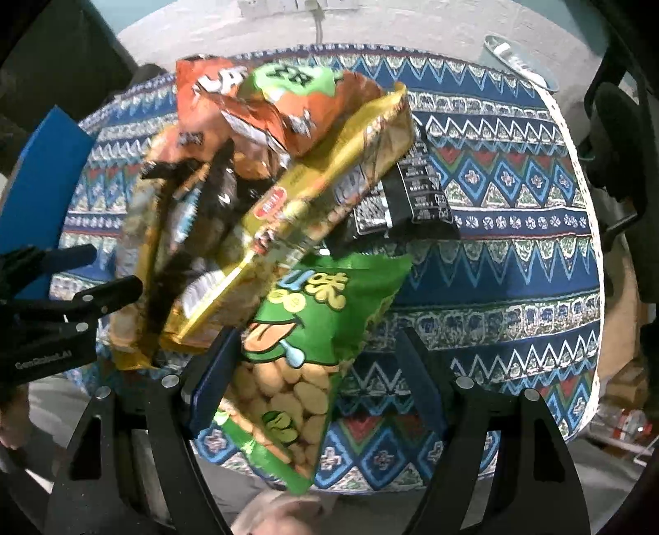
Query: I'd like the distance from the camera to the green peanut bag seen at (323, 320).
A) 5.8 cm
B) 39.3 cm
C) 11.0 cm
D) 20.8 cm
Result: C) 11.0 cm
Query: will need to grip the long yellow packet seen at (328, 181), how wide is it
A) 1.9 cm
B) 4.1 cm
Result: B) 4.1 cm
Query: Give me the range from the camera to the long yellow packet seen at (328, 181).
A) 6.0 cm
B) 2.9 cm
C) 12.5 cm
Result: C) 12.5 cm
